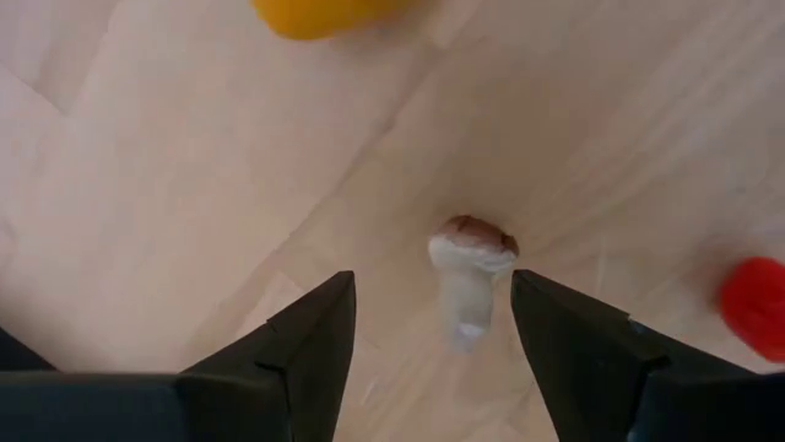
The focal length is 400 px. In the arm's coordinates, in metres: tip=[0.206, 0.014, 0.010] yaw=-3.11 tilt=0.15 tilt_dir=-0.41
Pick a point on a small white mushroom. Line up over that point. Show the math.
Small white mushroom: at (472, 251)
Where the gripper would land: (433, 283)
Gap right in the picture ≈ 0.011 m
Gap up in the picture ≈ 0.012 m
Picture right, in the arm's axes = (cos(yaw), sin(yaw)) = (cos(-3.11), sin(-3.11)) = (-1.000, -0.032)
Picture up, in the arm's axes = (-sin(yaw), cos(yaw)) = (0.032, -1.000)
Move = gap right · picture right + gap up · picture up = 0.011 · (-1.000, -0.032) + 0.012 · (0.032, -1.000) = (-0.011, -0.012) m
Goal = tip + move = (0.206, 0.014) + (-0.011, -0.012) = (0.195, 0.002) m
Distance to move = √((-0.011)² + (-0.012)²) = 0.016 m
Lined up before moving (within 0.02 m)? 0.016 < 0.02, so yes
